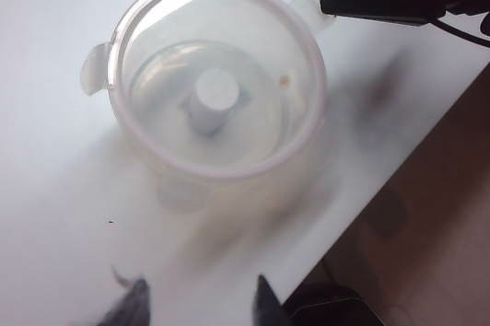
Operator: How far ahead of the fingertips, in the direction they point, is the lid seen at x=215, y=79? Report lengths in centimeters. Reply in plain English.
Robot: Measured along the approach axis, the fingertips are short of the lid seen at x=215, y=79 by 22.3 centimeters.
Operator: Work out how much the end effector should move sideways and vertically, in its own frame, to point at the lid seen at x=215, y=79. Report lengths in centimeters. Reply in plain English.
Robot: To center the lid seen at x=215, y=79 on the tool axis, the gripper moves 1.3 centimeters left and 4.0 centimeters down.
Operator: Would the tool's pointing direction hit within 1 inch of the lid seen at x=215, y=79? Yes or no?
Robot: No
